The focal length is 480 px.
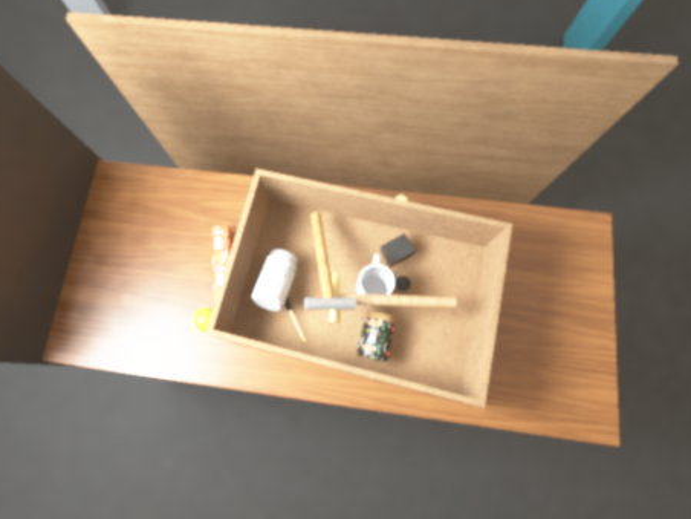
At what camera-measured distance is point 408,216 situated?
1.178 metres

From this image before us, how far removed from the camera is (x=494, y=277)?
1110mm

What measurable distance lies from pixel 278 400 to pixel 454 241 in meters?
1.138

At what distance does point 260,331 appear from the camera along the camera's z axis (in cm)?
121.0

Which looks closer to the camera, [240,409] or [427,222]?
[427,222]

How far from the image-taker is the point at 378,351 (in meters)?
1.128

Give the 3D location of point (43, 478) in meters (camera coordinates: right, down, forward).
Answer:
(-1.245, 0.902, 1.942)

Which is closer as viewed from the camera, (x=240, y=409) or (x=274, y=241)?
(x=274, y=241)

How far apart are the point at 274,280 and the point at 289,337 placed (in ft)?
0.523

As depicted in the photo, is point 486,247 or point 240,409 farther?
point 240,409

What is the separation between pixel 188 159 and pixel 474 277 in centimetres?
123.2

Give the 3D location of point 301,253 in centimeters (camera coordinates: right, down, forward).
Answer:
(-11.5, -1.6, 125.9)

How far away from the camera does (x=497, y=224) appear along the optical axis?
1.109 meters

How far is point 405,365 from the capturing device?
1.197 meters

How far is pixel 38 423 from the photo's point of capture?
6.533 feet

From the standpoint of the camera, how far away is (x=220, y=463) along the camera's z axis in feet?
6.466

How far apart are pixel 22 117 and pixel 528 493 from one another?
2.099 m
